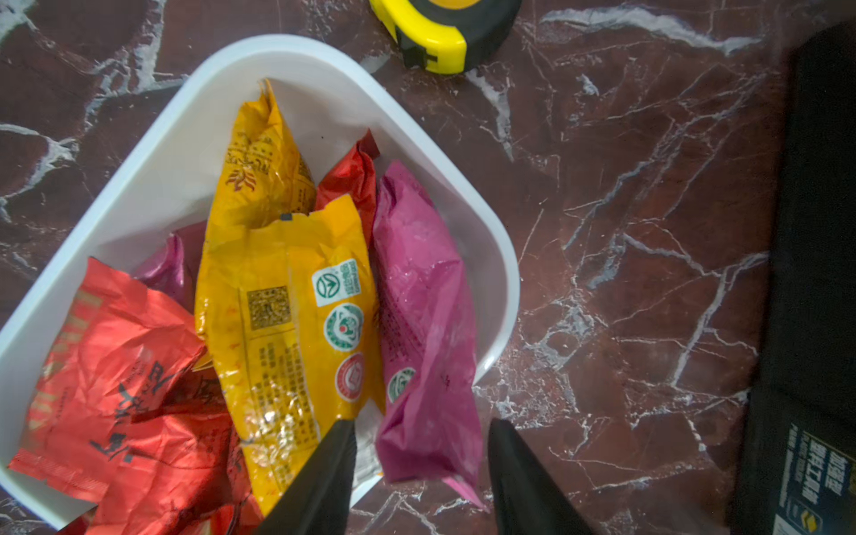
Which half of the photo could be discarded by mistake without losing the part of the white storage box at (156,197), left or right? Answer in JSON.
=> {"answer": "right"}
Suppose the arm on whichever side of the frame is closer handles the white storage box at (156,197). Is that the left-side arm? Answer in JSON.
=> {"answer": "yes"}
